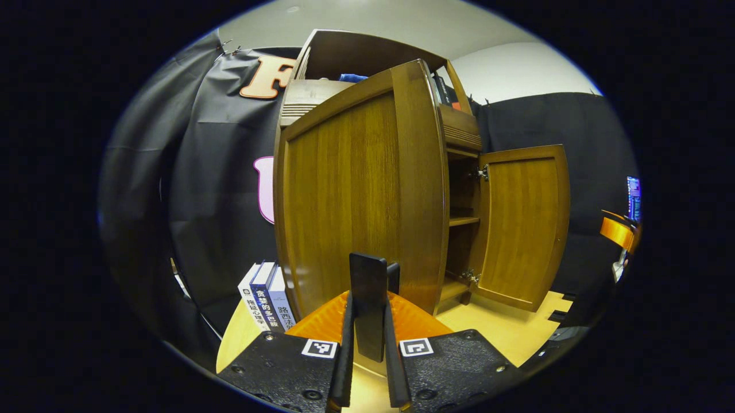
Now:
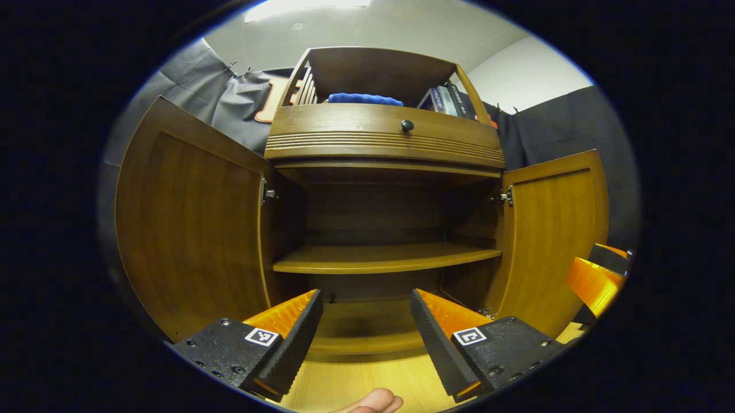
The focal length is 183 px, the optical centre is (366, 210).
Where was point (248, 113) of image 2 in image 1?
[233, 89]
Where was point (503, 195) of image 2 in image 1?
[479, 172]
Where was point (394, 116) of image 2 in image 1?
hidden
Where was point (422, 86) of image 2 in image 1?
hidden
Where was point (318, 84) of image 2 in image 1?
[314, 63]
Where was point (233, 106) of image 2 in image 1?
[219, 81]
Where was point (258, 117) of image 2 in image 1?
[244, 92]
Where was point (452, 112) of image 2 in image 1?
[438, 100]
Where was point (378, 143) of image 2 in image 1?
hidden
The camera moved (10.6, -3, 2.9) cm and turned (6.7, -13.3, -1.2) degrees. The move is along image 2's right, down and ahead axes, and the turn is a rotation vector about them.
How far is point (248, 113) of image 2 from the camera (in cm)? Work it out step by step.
In image 1: (233, 89)
Lens distortion: too large to triangulate
Estimated depth ≈ 56.1 cm
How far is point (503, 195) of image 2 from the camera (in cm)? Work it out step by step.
In image 1: (479, 172)
Lens distortion: too large to triangulate
Estimated depth ≈ 34.9 cm
